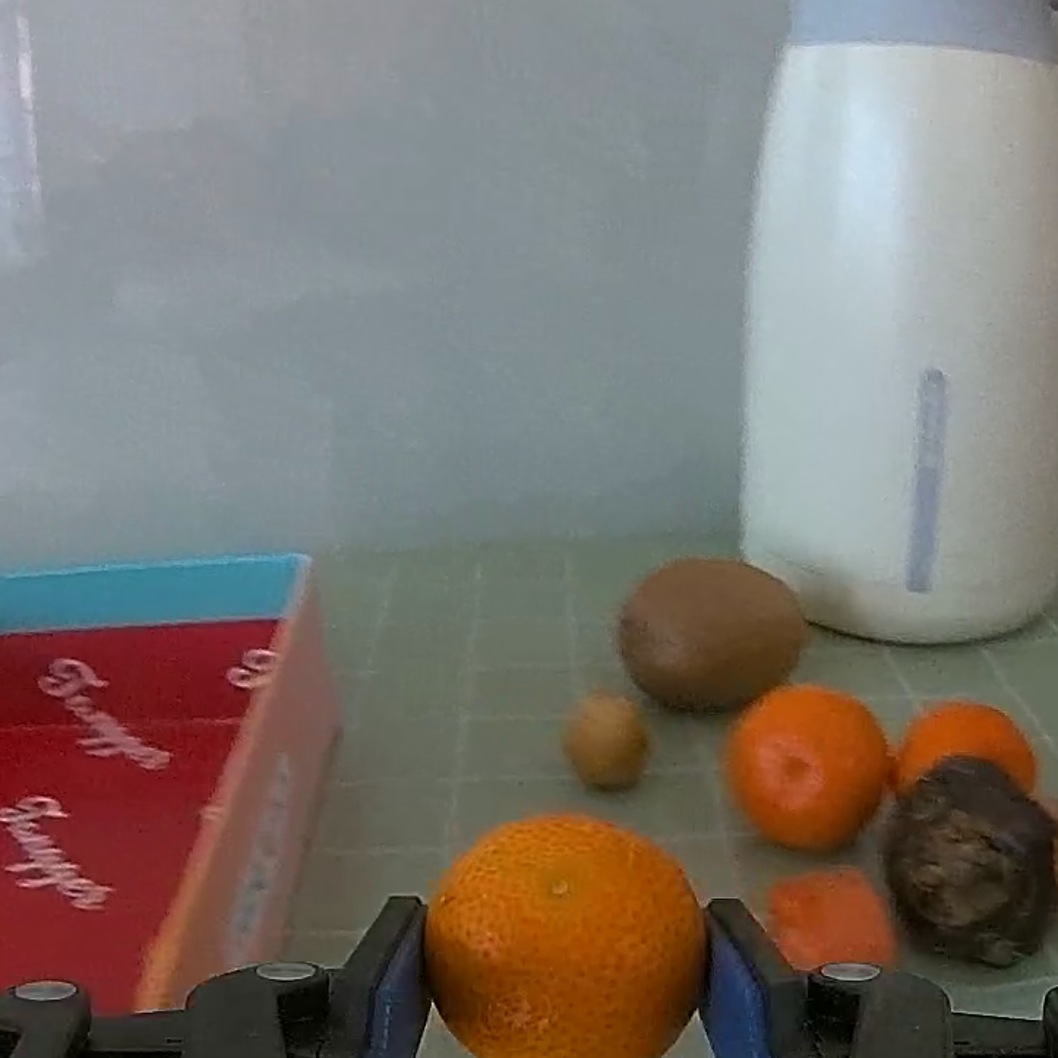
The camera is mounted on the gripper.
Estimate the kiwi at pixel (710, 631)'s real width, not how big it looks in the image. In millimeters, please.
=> Something like 59 millimeters.
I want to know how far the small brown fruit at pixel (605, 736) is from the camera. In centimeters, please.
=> Roughly 29.9 centimeters from the viewpoint.
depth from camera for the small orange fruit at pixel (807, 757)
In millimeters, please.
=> Depth: 265 millimeters.
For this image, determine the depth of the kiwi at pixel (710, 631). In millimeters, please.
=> Approximately 328 millimeters.
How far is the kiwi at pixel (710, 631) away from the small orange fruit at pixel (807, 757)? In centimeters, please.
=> The distance is about 7.2 centimeters.
